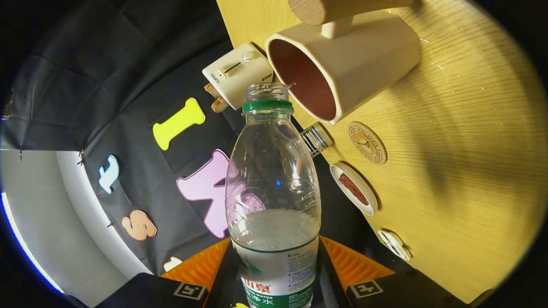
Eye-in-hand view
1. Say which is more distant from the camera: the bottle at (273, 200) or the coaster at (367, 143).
The coaster
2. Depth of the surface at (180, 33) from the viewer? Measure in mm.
654 mm
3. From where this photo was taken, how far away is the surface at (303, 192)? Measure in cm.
10.3 cm
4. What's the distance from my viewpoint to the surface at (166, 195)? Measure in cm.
79.3 cm
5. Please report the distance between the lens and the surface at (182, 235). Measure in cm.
78.1 cm
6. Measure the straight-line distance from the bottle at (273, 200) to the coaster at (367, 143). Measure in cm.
30.4 cm
